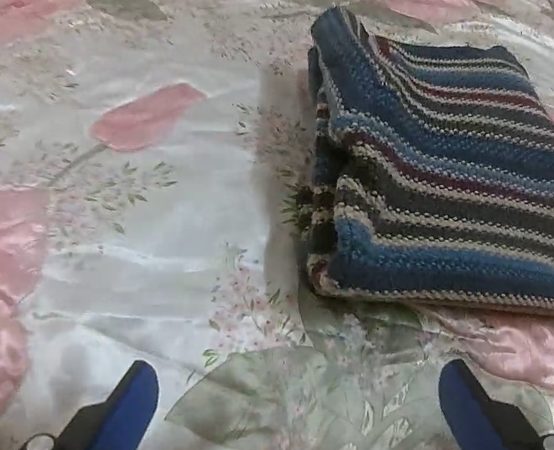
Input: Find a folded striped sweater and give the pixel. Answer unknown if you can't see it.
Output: column 445, row 176
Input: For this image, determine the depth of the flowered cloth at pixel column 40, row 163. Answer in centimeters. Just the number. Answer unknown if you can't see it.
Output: 26.1
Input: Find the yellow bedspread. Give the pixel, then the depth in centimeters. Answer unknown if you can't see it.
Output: unknown
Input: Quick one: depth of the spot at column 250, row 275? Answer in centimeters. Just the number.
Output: 24.0
